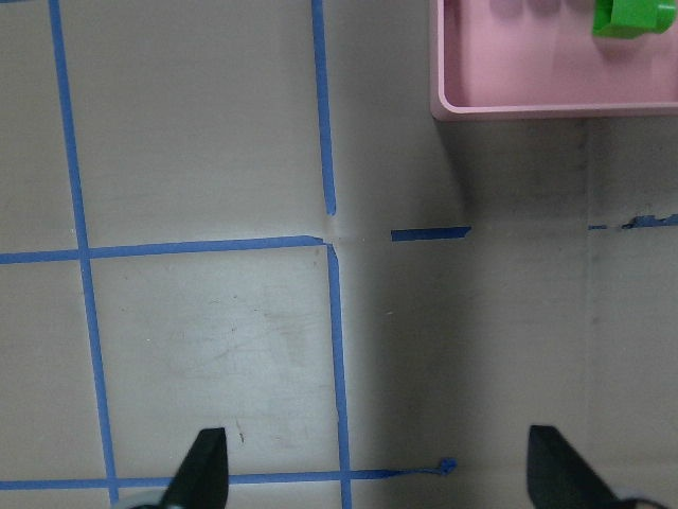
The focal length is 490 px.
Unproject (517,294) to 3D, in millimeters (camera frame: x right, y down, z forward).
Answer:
(167, 36, 468)

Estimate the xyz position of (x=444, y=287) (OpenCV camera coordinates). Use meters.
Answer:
(0.098, 0.030, 0.470)

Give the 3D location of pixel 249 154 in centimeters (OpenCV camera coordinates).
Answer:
(-8.7, -9.6, 46.1)

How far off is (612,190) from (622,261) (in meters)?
0.07

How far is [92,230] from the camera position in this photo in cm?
47.5

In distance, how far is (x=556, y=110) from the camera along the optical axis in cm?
38.7

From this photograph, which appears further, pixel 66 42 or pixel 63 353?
pixel 63 353

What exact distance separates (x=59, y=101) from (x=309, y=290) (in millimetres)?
294

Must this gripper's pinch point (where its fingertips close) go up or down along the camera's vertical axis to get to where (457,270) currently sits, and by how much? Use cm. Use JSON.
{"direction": "up", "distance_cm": 4.4}

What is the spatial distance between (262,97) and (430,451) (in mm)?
380

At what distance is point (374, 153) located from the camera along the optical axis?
45.6 centimetres

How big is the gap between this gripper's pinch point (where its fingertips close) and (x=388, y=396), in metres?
0.34

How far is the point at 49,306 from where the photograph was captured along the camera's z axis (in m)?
0.49

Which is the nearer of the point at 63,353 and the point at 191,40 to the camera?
the point at 191,40

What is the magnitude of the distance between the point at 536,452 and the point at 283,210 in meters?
0.36

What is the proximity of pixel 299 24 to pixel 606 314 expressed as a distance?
39.4 centimetres

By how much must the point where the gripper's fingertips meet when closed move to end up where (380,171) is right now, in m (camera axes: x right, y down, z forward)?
(0.024, -0.137, 0.298)

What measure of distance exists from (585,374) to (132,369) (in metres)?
0.45

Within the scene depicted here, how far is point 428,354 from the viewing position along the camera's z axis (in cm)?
47.9

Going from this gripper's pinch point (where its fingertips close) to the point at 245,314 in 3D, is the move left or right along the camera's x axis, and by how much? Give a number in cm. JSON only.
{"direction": "left", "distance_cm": 10.7}

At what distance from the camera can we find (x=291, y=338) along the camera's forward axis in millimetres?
482

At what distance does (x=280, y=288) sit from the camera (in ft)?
1.56

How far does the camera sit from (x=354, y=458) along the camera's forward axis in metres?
0.50

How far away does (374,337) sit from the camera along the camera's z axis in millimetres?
479
